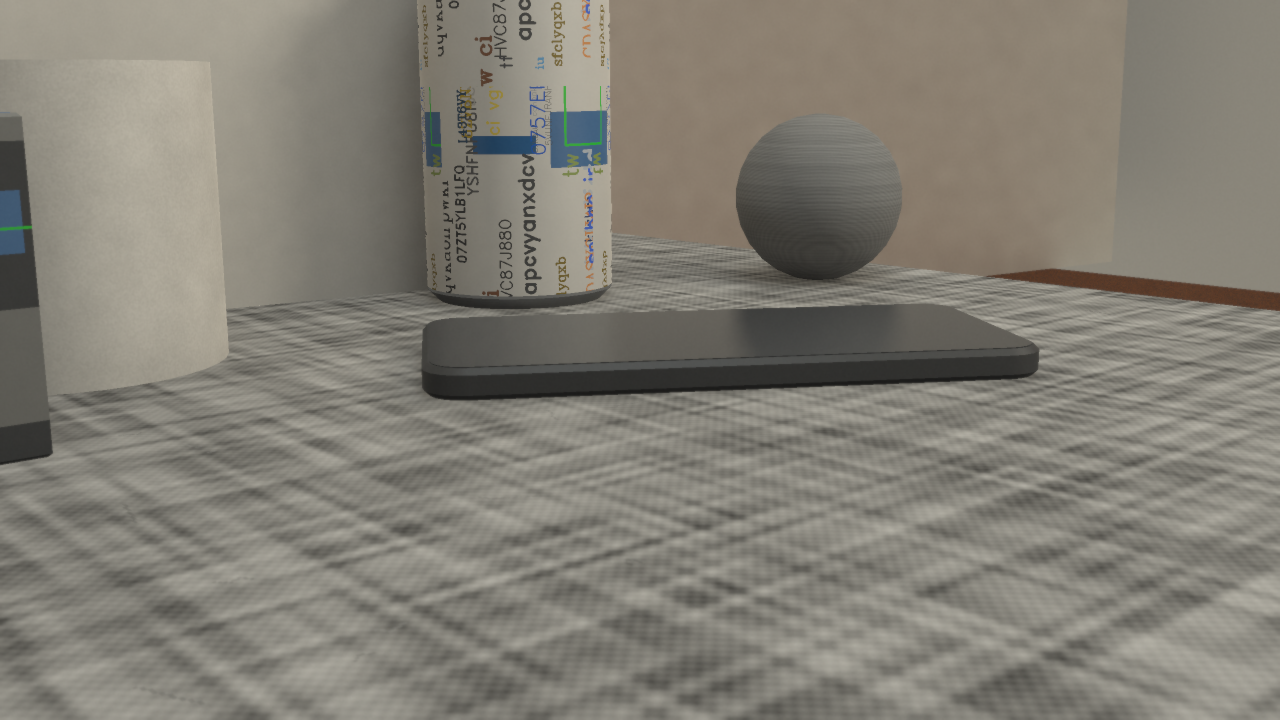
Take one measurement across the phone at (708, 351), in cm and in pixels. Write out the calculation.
Real span: about 15.7 cm
Opposite edges: (422, 360), (1030, 341)
Span in the image = sqrt((1030 - 422)^2 + (360 - 341)^2) = 608 px
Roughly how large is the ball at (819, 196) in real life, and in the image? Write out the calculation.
Real span: about 6.1 cm
Opposite edges: (819, 113), (819, 279)
Span in the image = 279 - 113 = 166 px
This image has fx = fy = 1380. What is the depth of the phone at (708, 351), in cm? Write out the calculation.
Distance = focal length * real span / span in the image = 1380 * 15.7 / 608 = 35.6 cm
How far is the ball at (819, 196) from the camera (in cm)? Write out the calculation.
Distance = focal length * real span / span in the image = 1380 * 6.1 / 166 = 50.7 cm
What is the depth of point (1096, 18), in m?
5.291
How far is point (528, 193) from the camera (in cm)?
46.0
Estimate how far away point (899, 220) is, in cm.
489.8
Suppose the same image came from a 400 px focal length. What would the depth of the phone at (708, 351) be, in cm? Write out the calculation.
Distance = focal length * real span / span in the image = 400 * 15.7 / 608 = 10.3 cm
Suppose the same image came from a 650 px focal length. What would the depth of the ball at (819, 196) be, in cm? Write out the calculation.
Distance = focal length * real span / span in the image = 650 * 6.1 / 166 = 23.9 cm
